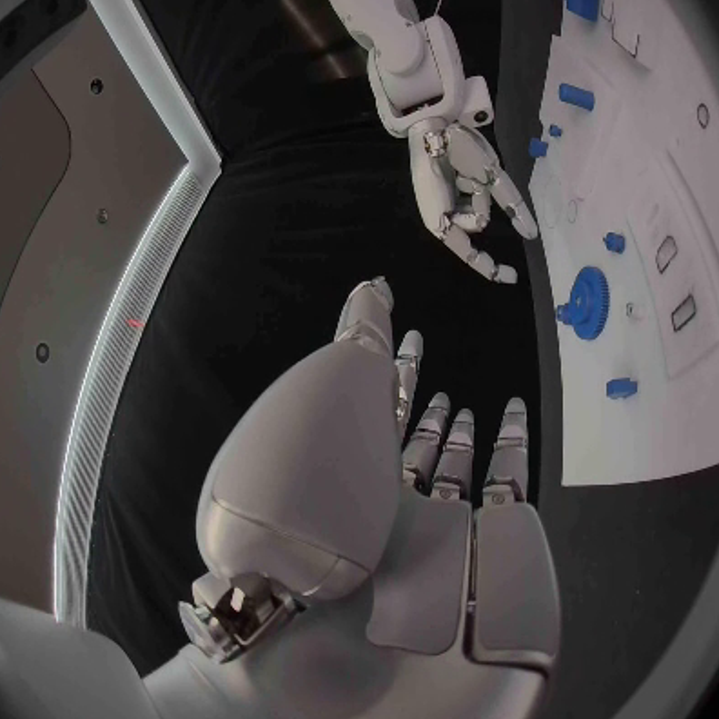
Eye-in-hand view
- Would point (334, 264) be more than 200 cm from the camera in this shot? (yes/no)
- no
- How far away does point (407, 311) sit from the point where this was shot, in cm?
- 64.9 cm
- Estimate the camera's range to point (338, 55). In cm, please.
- 72.0 cm
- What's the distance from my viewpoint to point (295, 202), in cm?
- 86.1 cm
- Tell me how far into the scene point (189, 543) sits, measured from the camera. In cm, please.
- 62.1 cm
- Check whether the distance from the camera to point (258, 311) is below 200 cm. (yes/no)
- yes
